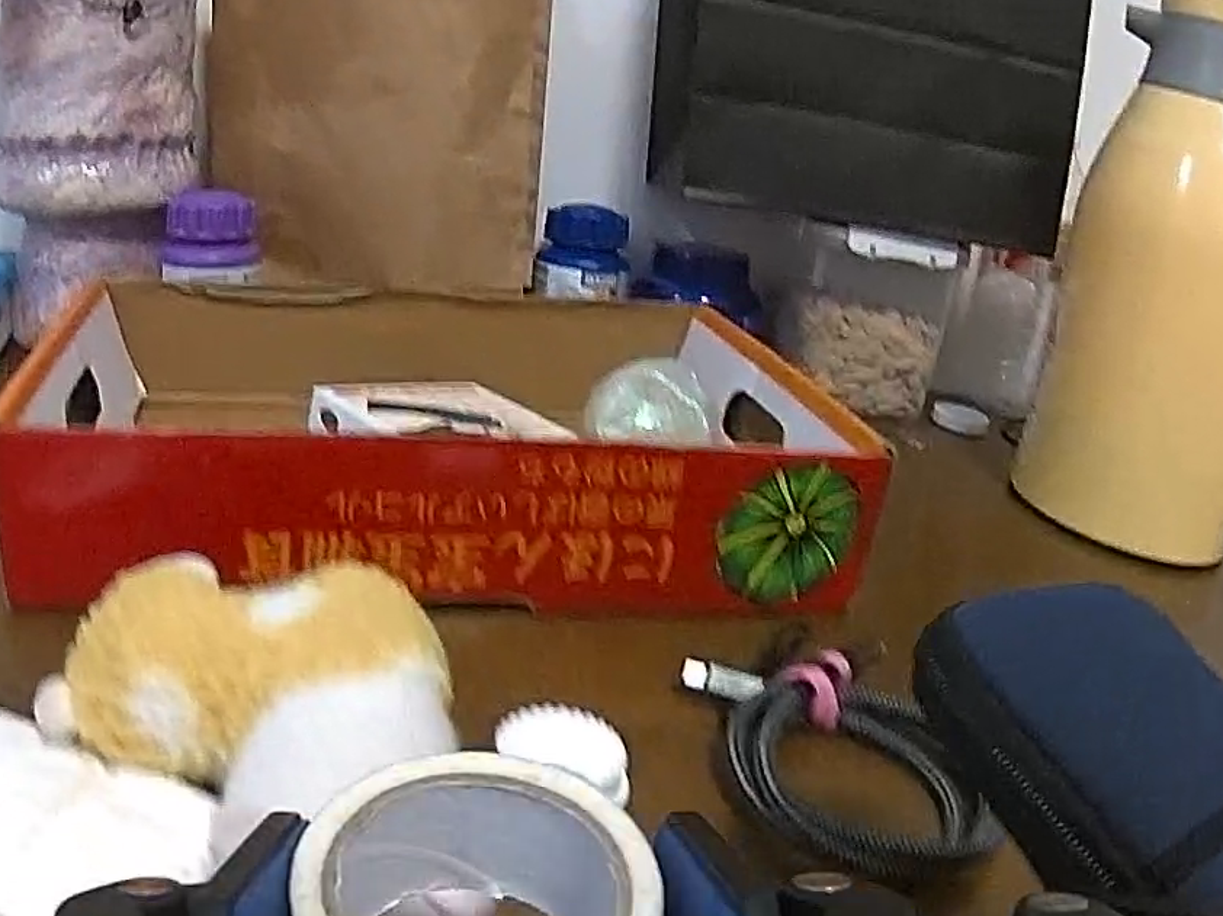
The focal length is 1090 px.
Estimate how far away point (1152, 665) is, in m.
0.178
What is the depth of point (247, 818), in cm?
22.6
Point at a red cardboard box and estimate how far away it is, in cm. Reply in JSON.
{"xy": [192, 437], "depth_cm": 34.0}
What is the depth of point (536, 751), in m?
0.295
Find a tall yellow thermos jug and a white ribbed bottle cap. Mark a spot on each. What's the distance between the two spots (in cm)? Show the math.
Tall yellow thermos jug: pixel (1185, 241), depth ≈ 44.7 cm
White ribbed bottle cap: pixel (596, 739), depth ≈ 30.4 cm
Difference across the image ≈ 38.6 cm
Depth difference = 44.7 − 30.4 = 14.3 cm
Straight-line distance = √(difference across the image² + depth difference²) = √(38.6² + 14.3²) = 41.2 cm
